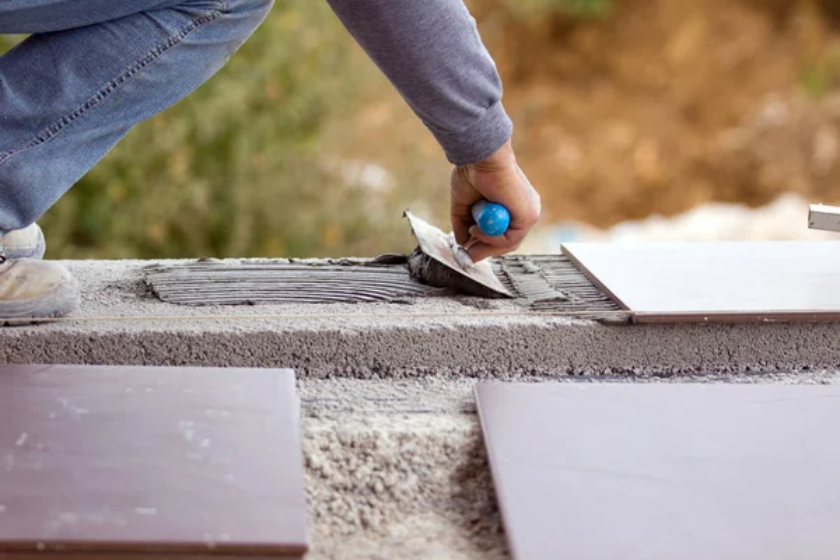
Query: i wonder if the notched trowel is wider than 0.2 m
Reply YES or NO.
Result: NO.
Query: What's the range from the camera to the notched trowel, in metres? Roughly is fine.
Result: Around 1.6 m.
